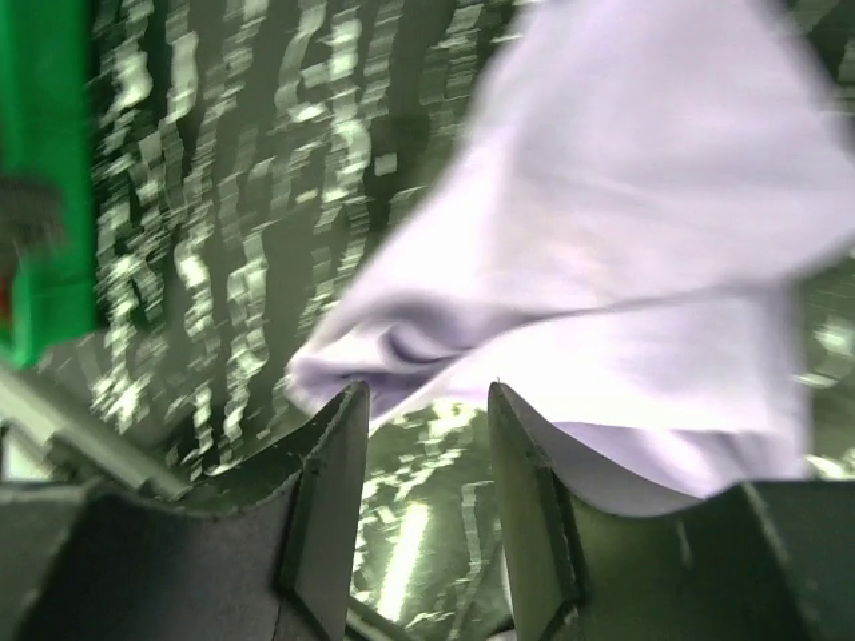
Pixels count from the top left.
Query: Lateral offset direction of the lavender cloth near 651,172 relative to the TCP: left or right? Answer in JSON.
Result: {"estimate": "right"}
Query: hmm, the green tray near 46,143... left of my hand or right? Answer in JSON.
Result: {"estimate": "left"}
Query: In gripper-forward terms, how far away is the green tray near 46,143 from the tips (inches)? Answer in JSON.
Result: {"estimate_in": 10.2}
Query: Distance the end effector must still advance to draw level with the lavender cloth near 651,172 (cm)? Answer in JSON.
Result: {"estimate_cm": 9.1}
